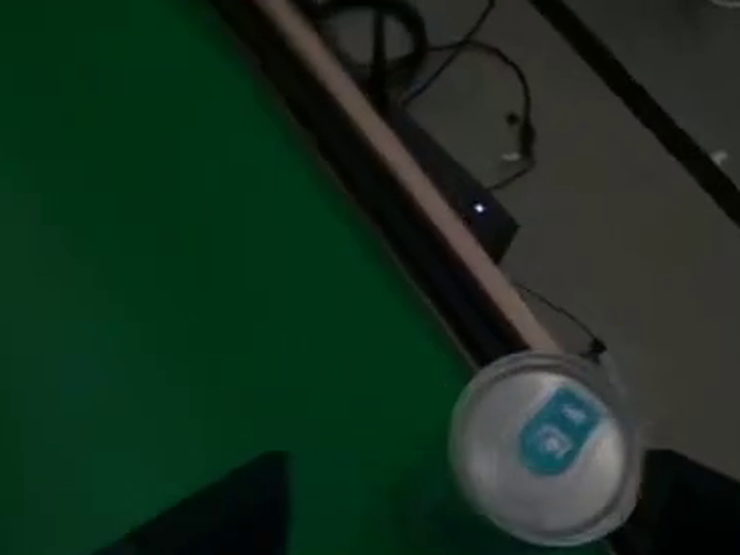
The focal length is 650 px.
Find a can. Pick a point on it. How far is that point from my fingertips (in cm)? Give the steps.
Where the fingertips would meet: at (449, 476), depth ≈ 10.9 cm
Can: at (545, 441), depth ≈ 17.3 cm
Forward = object depth - fingertip depth = 17.3 - 10.9 = 6.4 cm
Right of the fingertips ≈ 3.2 cm
Down from the fingertips ≈ 0.2 cm
Total distance = √(forward² + right² + down²) = √(6.4² + 3.2² + 0.2²) = 7.2 cm
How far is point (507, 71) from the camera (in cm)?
150.7
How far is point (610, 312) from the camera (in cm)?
131.5
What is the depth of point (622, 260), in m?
1.360
